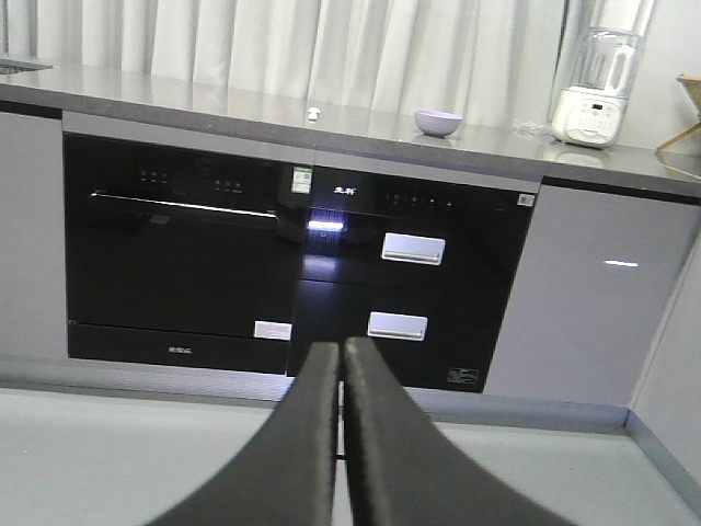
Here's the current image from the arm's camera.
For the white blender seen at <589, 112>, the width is 0.19 m.
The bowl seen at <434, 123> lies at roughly 1.44 m from the camera.
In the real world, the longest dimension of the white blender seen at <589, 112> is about 0.37 m.
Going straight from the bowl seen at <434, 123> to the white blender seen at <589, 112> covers 0.60 m.
